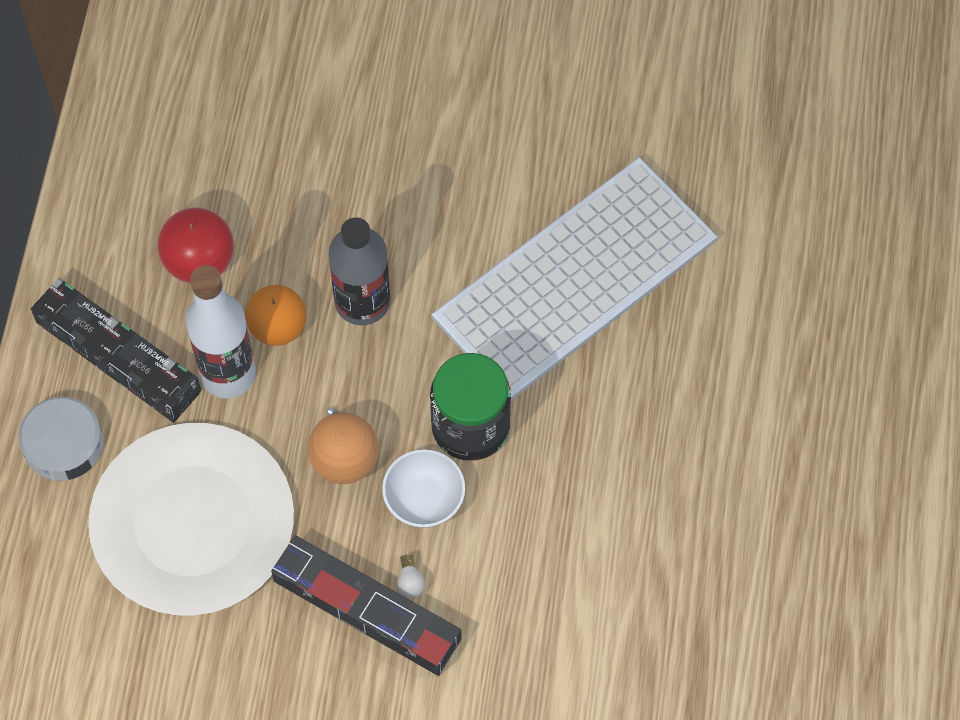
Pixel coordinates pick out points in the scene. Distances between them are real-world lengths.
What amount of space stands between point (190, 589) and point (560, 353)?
1.529 feet

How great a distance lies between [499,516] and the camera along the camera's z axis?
2487 millimetres

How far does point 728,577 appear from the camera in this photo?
8.073ft

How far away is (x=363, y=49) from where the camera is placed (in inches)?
106.98

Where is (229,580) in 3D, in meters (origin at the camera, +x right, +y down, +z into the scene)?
(-0.258, 0.227, 2.447)

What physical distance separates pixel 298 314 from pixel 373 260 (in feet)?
0.386

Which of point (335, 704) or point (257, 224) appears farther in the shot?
point (257, 224)

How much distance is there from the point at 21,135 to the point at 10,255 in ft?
0.551

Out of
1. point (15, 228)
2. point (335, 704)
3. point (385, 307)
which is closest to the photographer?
point (335, 704)

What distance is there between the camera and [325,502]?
2.493 m

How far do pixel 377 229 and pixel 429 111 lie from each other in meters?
0.160

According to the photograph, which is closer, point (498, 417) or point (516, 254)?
point (498, 417)

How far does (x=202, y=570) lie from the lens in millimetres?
2458

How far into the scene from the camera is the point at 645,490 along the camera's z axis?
98.40 inches

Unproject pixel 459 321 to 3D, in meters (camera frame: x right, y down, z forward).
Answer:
(-0.022, -0.042, 2.563)

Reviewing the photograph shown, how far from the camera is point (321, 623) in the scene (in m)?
2.440

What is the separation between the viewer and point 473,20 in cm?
273.3
